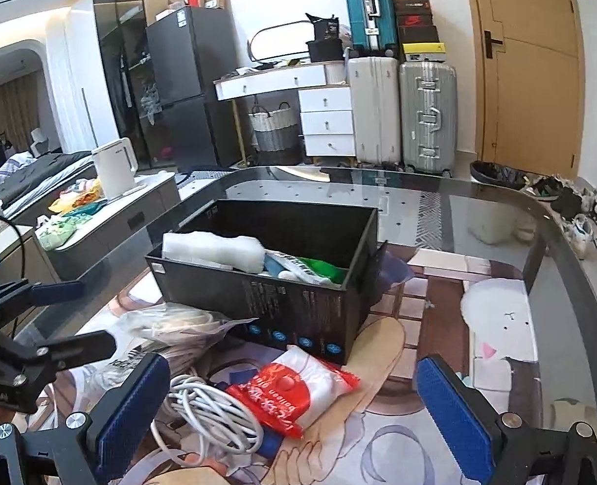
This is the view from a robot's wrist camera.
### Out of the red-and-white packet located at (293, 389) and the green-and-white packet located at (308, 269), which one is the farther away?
green-and-white packet

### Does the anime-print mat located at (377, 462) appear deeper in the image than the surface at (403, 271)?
No.

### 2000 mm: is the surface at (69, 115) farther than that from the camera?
Yes.

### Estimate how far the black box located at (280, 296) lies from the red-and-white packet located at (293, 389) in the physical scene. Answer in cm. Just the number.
6.1

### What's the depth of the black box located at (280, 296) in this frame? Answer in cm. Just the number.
19.6

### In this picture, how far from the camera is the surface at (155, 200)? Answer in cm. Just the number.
106.9

